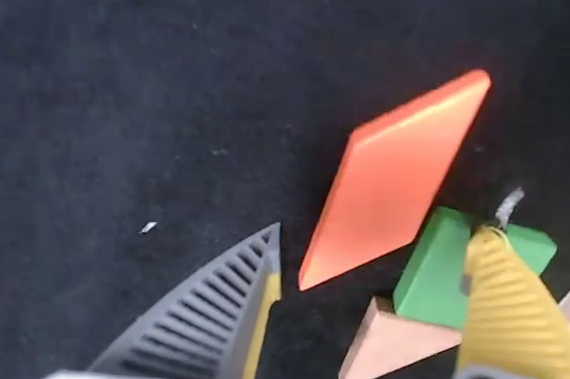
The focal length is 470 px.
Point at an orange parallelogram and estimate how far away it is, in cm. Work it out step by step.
Location: (397, 156)
Edges: (344, 156), (432, 200)
Span in the image = sqrt((432 - 344)^2 + (200 - 156)^2) = 98 px
True span ≈ 2.6 cm
Depth = focal length * true span / span in the image = 470 * 2.6 / 98 = 12.5 cm
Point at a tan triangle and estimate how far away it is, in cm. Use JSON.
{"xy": [390, 343], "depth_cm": 14.3}
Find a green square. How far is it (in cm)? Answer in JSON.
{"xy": [428, 292], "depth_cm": 13.4}
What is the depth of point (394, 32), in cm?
11.1
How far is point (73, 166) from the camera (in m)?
0.124
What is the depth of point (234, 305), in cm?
9.7
